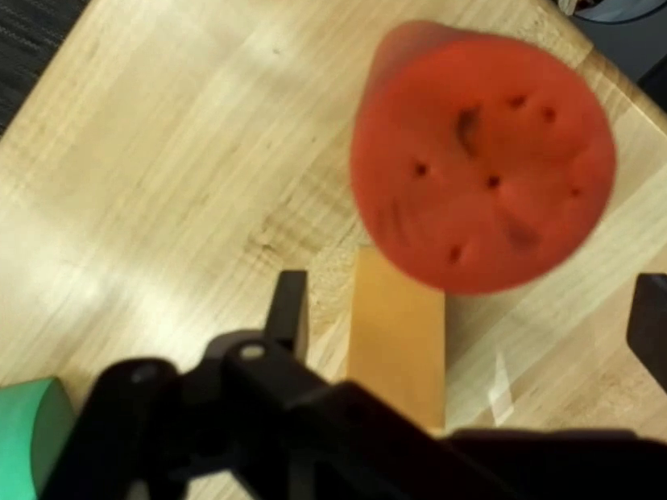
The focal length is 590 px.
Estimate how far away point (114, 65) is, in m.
0.232
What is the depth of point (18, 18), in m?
1.138
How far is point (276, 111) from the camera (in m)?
0.235
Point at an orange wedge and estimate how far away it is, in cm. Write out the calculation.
Position in the image: (398, 332)
Edges: (348, 338), (445, 340)
Size in the image = sqrt((445 - 348)^2 + (340 - 338)^2) = 97 px
Physical size ≈ 3.8 cm
Distance = focal length * physical size / size in the image = 590 * 3.8 / 97 = 23.1 cm
